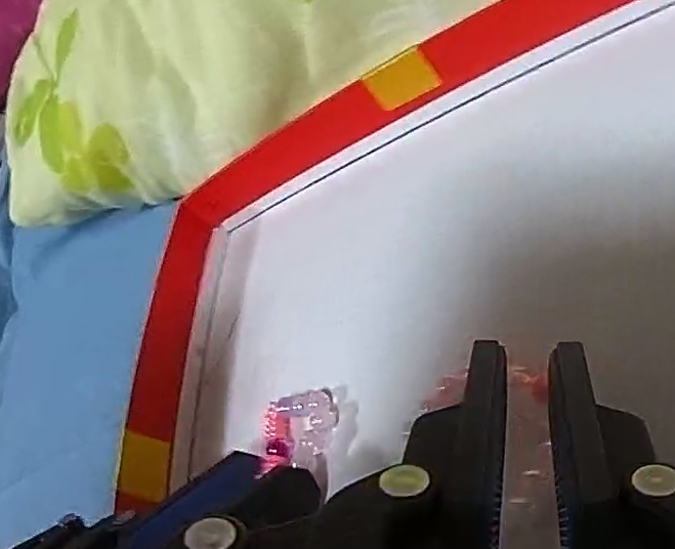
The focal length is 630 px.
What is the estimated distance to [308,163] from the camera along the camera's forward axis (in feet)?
0.845

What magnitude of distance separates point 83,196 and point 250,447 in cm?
21.2

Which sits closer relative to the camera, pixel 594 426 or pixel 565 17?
pixel 594 426

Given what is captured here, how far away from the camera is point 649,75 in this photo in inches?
6.45

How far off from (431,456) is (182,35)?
0.240 meters

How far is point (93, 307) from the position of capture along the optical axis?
395 mm

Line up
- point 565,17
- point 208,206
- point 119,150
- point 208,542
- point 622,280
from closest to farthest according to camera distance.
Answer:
1. point 208,542
2. point 622,280
3. point 565,17
4. point 208,206
5. point 119,150

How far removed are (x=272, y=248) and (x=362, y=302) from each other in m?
0.067

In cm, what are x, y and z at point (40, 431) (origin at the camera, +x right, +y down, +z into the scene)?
(-20.4, 10.7, 38.1)

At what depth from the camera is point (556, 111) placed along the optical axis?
0.604ft

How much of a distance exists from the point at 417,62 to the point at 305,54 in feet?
0.202

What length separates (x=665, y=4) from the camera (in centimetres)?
16.9

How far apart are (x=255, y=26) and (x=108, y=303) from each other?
20.9 cm

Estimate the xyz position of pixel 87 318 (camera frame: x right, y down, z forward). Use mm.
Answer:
(-167, 32, 394)

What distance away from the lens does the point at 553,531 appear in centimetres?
12.9

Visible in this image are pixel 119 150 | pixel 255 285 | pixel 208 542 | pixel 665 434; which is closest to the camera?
pixel 208 542

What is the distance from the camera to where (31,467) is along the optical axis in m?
0.369

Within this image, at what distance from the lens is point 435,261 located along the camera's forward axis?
0.192 metres

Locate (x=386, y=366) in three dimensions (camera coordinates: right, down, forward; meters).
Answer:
(0.014, 0.027, 0.188)

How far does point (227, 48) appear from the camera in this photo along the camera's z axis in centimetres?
26.0

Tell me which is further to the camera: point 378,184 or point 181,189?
point 181,189

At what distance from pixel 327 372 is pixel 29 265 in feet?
1.432

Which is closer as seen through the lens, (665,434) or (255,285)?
(665,434)
